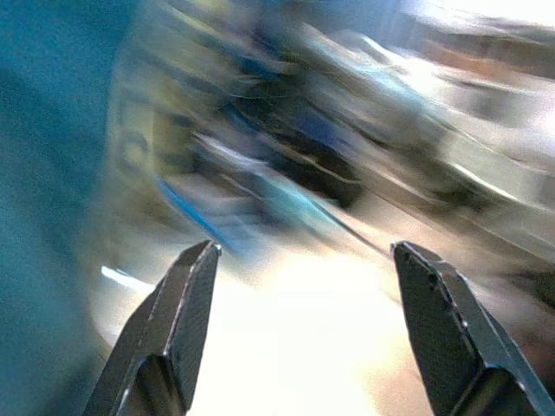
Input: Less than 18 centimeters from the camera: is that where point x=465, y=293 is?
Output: Yep
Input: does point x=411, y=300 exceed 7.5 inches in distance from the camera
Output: Nope
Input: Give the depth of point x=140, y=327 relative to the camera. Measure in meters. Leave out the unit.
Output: 0.075
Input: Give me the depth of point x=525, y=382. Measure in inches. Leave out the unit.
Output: 2.4
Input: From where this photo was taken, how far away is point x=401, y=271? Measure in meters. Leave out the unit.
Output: 0.105
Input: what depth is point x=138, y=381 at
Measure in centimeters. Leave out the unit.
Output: 6.4
